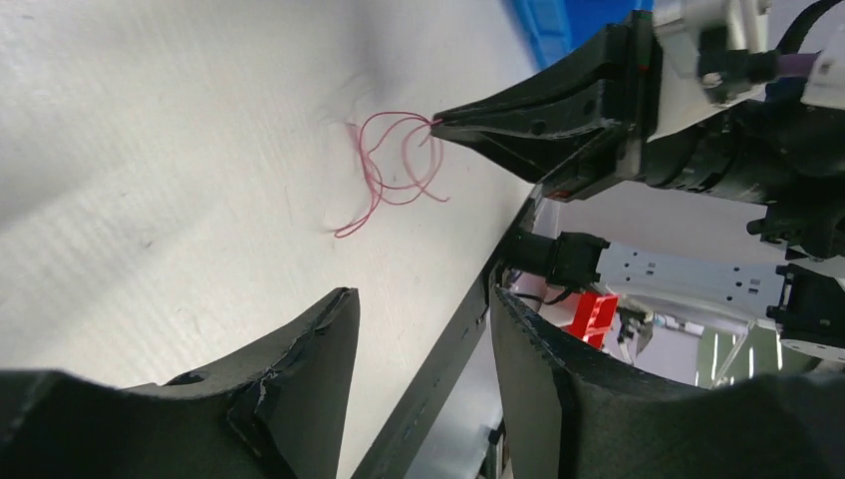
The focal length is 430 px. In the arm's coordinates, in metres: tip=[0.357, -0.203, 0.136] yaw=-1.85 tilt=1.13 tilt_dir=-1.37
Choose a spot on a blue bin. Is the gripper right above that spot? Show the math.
Blue bin: pixel (561, 22)
Where the gripper would land: (199, 231)
Error right in the image ≈ 0.385 m
Error up in the image ≈ 0.098 m
Image right, in the arm's axes = (cos(yaw), sin(yaw)) = (cos(-1.85), sin(-1.85)) = (-0.276, -0.961)
Image up, in the arm's axes = (-sin(yaw), cos(yaw)) = (0.961, -0.276)
Move = error right * image right + error up * image up = 0.385 * (-0.276, -0.961) + 0.098 * (0.961, -0.276) = (-0.012, -0.397) m
Target = tip + move = (0.357, -0.203) + (-0.012, -0.397) = (0.345, -0.600) m
Length of the move = sqrt((-0.012)^2 + (-0.397)^2) = 0.397 m
Lined up (within 0.02 m)? 0.397 >= 0.02, so no
